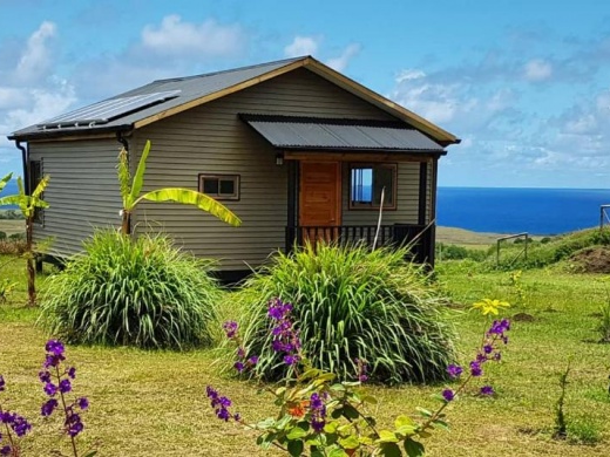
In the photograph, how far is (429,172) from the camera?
19474mm

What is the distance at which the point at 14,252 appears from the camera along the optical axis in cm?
2453

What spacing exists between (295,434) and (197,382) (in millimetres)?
4728

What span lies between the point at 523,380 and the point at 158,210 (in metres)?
8.83

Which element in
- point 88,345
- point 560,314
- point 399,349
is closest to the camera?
point 399,349

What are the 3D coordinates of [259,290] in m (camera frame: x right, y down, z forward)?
(-0.48, 0.66, 9.36)

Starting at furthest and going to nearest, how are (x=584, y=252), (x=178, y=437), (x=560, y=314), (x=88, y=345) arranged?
(x=584, y=252) > (x=560, y=314) > (x=88, y=345) > (x=178, y=437)

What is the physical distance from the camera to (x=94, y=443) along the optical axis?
20.4 ft

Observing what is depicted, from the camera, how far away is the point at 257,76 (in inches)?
660

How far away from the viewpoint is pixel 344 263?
8.80 m

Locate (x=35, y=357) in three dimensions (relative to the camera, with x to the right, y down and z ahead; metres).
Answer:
(-2.94, 1.42, 9.46)

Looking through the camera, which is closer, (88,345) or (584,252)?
(88,345)

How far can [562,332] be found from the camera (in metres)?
12.9

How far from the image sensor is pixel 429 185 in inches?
771

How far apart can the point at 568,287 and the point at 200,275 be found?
417 inches

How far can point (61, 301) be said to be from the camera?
1057cm

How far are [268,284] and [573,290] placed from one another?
11.5m

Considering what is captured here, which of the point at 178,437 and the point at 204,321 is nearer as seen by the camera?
the point at 178,437

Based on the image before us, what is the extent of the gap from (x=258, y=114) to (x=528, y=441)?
11573 mm

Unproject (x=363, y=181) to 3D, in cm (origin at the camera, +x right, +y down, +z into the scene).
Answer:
(124, -102, 1880)

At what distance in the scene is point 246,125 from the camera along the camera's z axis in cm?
1711

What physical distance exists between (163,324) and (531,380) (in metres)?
4.31
